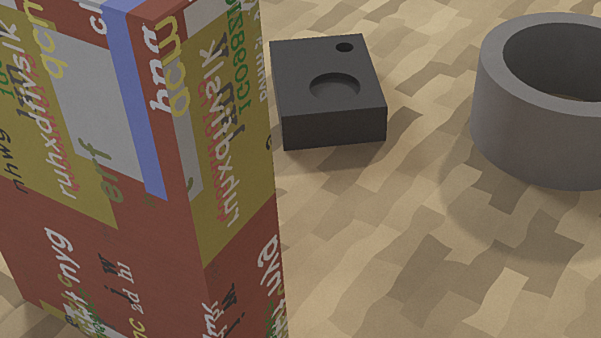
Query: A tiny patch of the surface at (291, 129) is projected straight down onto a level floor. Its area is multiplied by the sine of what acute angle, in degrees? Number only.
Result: 0
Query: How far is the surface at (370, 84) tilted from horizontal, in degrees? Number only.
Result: 0
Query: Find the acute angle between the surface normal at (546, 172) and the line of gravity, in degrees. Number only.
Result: 90
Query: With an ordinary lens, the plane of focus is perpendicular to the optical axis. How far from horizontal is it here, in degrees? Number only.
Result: 49
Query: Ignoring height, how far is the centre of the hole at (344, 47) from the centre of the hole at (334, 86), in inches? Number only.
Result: 1.6
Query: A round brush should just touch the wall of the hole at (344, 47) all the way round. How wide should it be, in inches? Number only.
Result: 0.4
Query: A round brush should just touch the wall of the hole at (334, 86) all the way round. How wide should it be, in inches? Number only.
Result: 1.1
